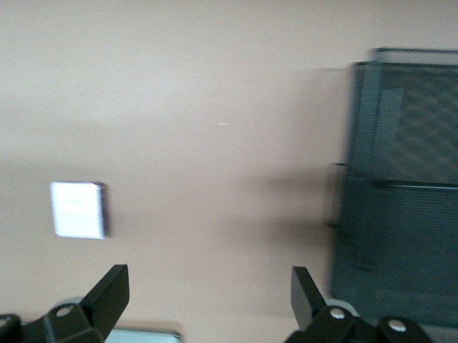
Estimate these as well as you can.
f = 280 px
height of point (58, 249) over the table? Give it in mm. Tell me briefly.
It's 0 mm up.
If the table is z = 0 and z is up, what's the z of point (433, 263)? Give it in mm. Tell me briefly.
Its height is 21 mm.
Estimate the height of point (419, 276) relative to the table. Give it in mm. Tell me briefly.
It's 22 mm up.
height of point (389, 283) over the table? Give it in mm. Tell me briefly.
It's 22 mm up.
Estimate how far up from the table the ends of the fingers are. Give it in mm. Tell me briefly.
The drop is 243 mm.
